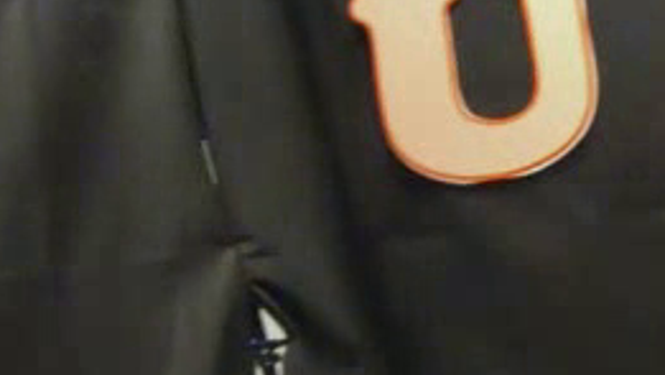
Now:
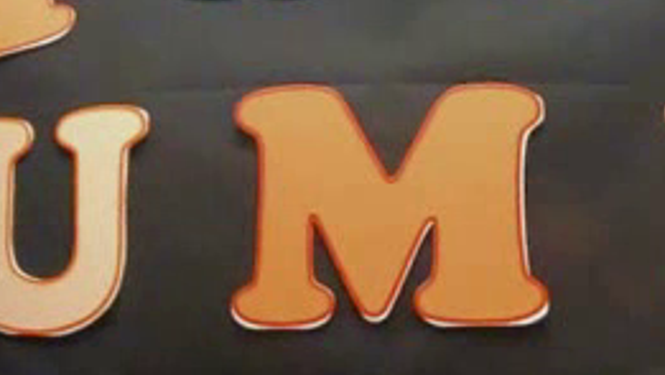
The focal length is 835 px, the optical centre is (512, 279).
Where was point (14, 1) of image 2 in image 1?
out of view
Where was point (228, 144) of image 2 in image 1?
out of view
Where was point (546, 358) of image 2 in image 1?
out of view
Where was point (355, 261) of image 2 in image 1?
out of view
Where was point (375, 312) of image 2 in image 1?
out of view
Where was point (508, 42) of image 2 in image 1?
out of view
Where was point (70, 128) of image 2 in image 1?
out of view
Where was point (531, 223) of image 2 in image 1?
out of view
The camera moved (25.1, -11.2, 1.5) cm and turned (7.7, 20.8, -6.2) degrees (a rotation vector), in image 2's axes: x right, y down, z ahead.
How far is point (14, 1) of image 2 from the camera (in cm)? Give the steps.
Match in image 1: out of view, so can't triangulate
Estimated depth ≈ 97.1 cm
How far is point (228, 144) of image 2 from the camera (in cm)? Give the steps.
Match in image 1: out of view, so can't triangulate
Estimated depth ≈ 97.5 cm
